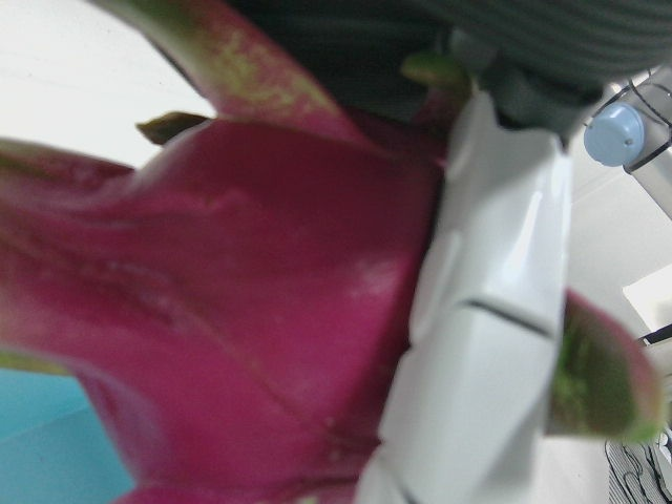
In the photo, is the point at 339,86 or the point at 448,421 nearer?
the point at 448,421

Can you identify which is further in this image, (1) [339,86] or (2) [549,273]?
(1) [339,86]

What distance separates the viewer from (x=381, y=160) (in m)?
0.09

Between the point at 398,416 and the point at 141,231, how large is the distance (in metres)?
0.05

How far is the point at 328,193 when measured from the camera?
0.08m

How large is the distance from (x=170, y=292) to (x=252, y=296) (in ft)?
0.05

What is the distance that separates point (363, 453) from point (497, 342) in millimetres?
37

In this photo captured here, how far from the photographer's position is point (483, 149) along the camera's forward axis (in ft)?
0.25

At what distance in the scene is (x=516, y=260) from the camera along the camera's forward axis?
0.07m

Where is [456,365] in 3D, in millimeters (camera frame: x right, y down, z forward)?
(17, 16, 68)

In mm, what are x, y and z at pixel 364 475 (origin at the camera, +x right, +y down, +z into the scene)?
(4, 34, 73)

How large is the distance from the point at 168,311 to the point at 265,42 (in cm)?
4.8

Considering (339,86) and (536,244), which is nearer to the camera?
(536,244)

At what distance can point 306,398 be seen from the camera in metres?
0.08

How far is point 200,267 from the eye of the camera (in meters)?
0.08

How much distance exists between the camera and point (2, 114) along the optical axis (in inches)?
14.27

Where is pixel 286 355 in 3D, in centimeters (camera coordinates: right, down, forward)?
(-0.8, 1.7, 8.0)

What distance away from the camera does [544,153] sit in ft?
0.24

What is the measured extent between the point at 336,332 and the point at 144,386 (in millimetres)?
35

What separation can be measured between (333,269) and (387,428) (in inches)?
1.03

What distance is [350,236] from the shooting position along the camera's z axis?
0.266 feet
